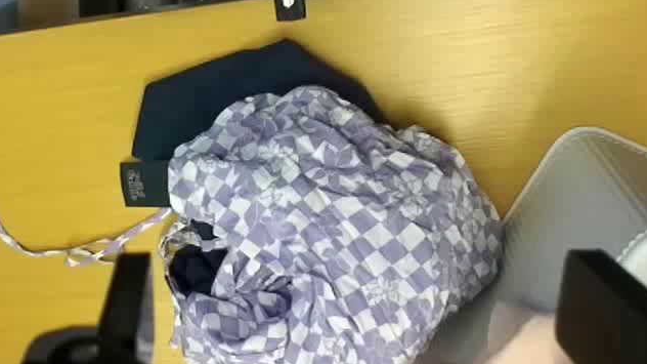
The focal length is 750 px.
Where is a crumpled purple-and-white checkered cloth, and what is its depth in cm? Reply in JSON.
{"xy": [339, 231], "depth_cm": 53.8}
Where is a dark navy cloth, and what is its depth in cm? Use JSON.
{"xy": [216, 89], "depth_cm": 60.2}
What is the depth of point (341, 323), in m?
0.55
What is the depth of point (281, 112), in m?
0.57
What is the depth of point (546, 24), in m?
0.56
